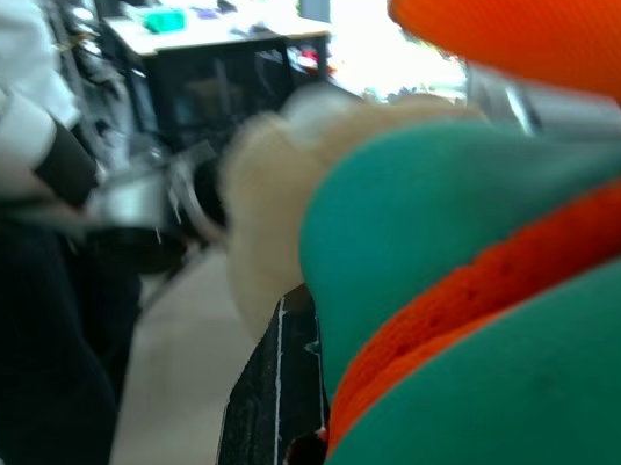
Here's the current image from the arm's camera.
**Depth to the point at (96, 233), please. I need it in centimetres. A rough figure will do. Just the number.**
30

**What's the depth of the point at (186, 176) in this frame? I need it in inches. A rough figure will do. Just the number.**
11

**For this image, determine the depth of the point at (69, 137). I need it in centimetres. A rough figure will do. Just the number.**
29

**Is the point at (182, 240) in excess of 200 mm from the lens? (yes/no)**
Yes

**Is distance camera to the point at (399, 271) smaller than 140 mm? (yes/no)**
Yes

